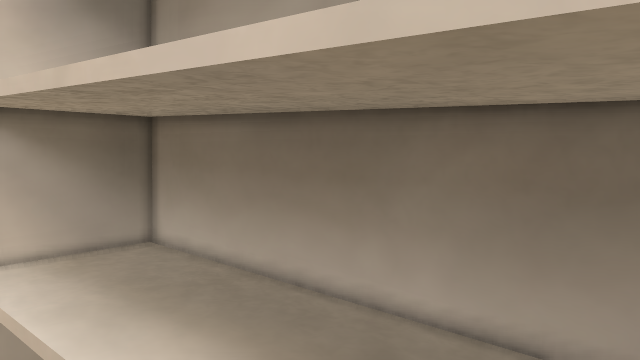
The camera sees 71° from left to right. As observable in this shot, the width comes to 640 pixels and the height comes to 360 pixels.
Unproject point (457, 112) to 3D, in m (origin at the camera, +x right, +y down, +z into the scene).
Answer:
(0.224, -0.110, 0.734)

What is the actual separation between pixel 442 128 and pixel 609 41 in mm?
486

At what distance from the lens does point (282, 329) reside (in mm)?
743

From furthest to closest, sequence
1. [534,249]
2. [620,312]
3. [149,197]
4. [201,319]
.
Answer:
1. [149,197]
2. [201,319]
3. [534,249]
4. [620,312]

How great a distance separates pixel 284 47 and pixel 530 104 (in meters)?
0.472

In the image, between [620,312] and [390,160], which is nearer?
[620,312]

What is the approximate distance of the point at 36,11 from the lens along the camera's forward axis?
1080mm

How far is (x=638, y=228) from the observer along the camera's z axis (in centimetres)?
58.6

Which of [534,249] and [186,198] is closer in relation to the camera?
[534,249]

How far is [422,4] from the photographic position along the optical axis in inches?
10.24

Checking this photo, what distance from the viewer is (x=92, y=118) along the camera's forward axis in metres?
1.198

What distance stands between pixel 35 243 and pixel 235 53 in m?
1.015

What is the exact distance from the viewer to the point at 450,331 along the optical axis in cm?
76.0

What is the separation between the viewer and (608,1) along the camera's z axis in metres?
0.203

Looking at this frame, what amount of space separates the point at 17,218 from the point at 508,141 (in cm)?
109.8

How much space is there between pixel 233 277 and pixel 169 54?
2.246ft

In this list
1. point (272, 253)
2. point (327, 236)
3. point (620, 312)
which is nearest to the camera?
point (620, 312)

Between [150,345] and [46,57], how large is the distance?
0.812m

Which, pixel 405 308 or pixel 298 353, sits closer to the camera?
pixel 298 353

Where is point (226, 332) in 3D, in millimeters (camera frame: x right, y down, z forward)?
(-151, 246, 726)

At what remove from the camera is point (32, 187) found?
1100mm

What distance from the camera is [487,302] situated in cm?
71.7

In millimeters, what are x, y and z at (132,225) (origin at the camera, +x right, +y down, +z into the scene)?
(-544, 132, 1306)
